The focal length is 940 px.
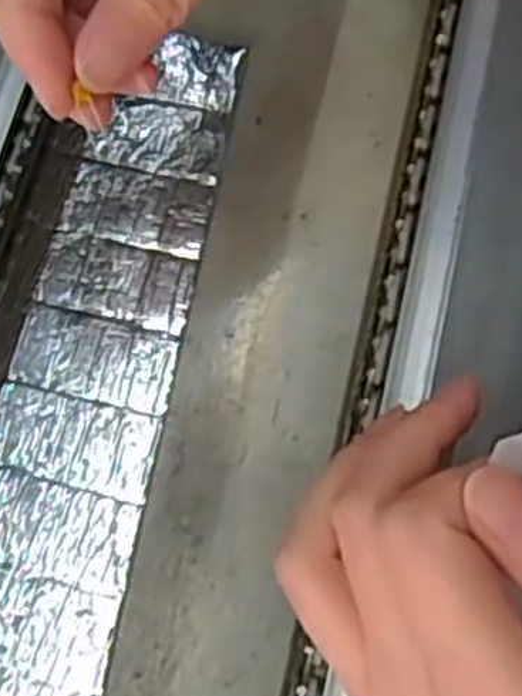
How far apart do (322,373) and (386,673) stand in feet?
0.608

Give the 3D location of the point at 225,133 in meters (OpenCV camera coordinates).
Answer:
(-0.015, -0.092, 0.397)

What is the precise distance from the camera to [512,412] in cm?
28.2

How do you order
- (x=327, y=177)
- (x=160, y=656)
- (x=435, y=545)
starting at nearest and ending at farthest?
(x=435, y=545) → (x=160, y=656) → (x=327, y=177)

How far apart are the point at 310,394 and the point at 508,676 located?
0.202m

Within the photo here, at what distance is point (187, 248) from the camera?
39.2 centimetres

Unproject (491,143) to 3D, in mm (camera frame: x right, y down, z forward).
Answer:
(69, -63, 292)

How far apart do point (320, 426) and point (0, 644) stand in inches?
5.69

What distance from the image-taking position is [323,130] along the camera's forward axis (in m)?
0.412

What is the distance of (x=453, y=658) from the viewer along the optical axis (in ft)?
0.649

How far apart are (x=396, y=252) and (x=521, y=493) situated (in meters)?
0.110

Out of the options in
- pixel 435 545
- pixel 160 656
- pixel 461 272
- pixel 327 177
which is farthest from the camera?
pixel 327 177

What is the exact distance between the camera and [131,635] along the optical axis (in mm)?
368

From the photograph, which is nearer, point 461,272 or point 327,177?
point 461,272

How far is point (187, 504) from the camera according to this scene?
37.9cm

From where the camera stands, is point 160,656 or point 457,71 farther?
point 160,656

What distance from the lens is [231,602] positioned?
0.374 m

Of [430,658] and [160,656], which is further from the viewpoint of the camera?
[160,656]

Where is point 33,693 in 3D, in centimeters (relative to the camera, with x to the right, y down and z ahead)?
(-8.3, 12.1, 35.6)

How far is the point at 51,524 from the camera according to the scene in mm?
366

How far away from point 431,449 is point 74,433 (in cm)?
18.0

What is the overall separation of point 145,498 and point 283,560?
0.150 m

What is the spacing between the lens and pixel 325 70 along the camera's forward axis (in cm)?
41.7
